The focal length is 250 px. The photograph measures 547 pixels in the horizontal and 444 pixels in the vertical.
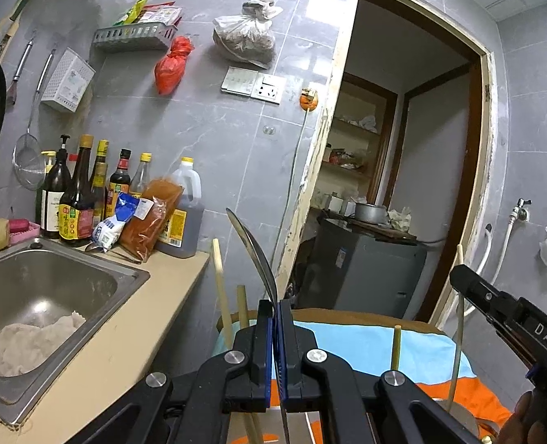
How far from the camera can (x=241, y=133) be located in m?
0.663

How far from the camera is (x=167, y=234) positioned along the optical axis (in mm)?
589

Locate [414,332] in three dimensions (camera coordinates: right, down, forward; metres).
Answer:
(0.302, 0.230, 0.437)

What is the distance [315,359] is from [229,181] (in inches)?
25.26

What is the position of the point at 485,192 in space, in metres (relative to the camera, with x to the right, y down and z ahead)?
(0.856, -0.141, 0.750)

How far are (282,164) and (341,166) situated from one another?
4.749 feet

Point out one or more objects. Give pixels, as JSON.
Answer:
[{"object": "metal spoon", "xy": [255, 259]}, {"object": "sink", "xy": [32, 281]}]

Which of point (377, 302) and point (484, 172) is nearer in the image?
point (484, 172)

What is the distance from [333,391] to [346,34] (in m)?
0.914

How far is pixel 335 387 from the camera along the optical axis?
60mm

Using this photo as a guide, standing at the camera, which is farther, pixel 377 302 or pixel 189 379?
pixel 377 302

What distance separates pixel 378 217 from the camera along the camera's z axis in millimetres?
1449

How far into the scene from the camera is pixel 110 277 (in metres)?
0.413

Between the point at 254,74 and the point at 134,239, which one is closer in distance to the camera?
the point at 134,239

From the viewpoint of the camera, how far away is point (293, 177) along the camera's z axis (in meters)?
0.697

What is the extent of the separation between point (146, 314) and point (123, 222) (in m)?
0.303

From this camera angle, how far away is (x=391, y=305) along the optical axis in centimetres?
121.1

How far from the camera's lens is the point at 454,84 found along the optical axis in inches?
43.74
